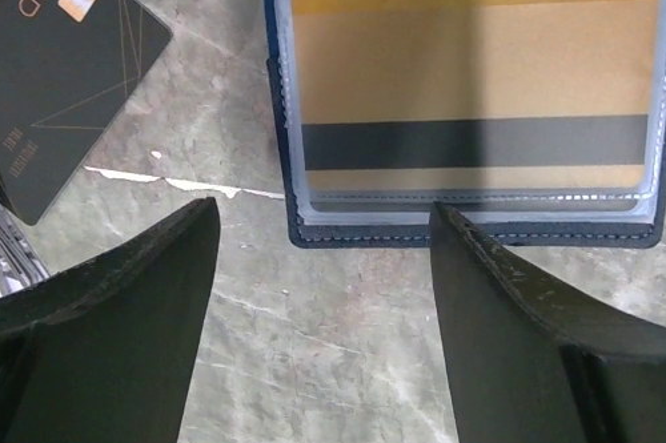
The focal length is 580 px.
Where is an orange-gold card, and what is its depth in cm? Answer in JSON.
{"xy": [474, 73], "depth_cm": 14.0}
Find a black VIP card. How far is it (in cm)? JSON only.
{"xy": [55, 44], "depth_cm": 16.8}
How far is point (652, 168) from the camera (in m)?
0.142
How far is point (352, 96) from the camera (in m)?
0.146
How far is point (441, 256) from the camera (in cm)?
13.1
